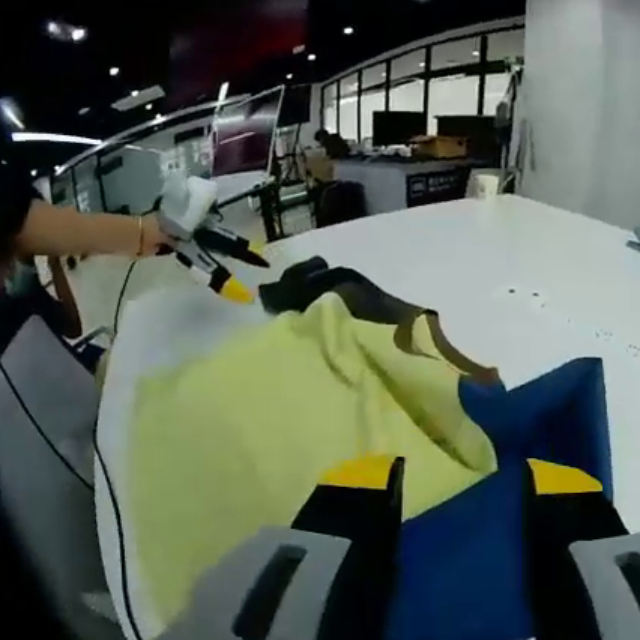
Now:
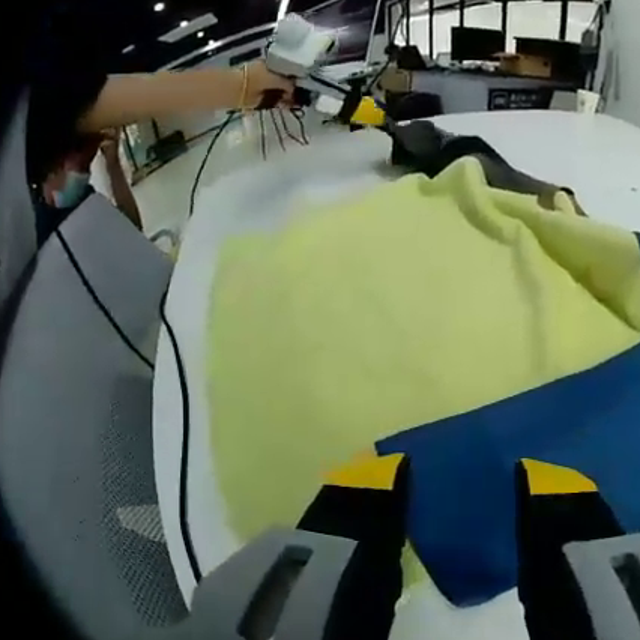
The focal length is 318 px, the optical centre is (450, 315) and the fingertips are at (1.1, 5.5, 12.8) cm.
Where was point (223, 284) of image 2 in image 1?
[139, 412]
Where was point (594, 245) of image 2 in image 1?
[425, 392]
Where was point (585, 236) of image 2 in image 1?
[418, 383]
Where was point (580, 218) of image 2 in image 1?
[424, 355]
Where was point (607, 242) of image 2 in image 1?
[435, 391]
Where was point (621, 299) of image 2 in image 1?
[454, 443]
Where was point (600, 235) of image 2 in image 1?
[429, 383]
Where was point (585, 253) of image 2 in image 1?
[419, 398]
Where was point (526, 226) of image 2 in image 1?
[371, 369]
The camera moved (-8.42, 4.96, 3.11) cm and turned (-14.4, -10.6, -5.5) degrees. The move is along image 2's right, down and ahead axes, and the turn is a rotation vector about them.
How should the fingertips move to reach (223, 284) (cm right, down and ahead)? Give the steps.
Match in image 1: (139, 412)
Lens distortion: too large to triangulate
Estimated depth: about 24.2 cm
Right of the camera: about -21.3 cm
Down from the camera: about -2.9 cm
Offset = (right, down, depth) - fingertips = (-21.3, -2.9, 24.2) - (1.1, 5.5, 12.8) = (-22.4, -8.4, 11.4) cm
Would the fingertips close on that exact spot? no
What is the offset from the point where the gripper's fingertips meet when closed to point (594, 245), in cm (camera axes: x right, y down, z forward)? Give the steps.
Match in image 1: (425, 392)
Lens distortion: too large to triangulate
Estimated depth: about 21.8 cm
Right of the camera: about 10.8 cm
Down from the camera: about -5.2 cm
Offset = (right, down, depth) - fingertips = (10.8, -5.2, 21.8) - (1.1, 5.5, 12.8) = (9.7, -10.7, 9.0) cm
Would the fingertips close on that exact spot? no
